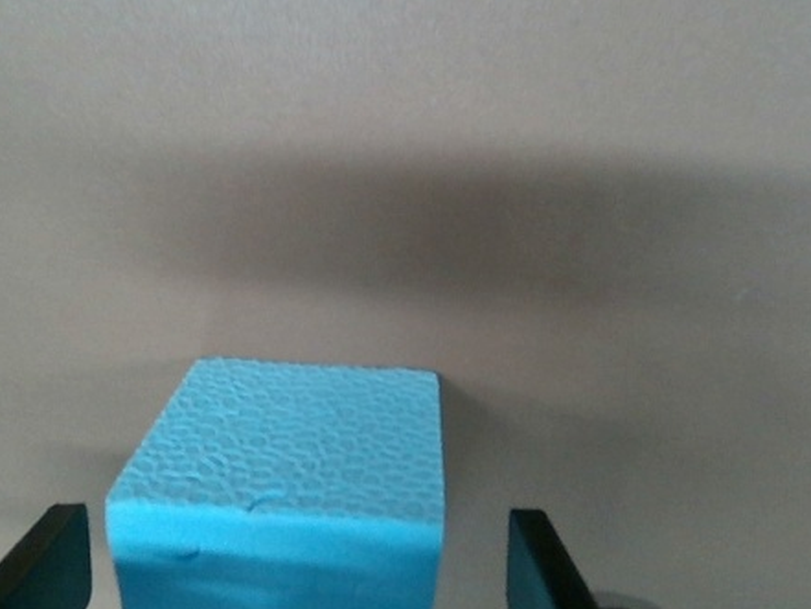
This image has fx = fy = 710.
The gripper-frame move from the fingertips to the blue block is 0.1 inches to the left, 0.8 inches up and 1.4 inches back.
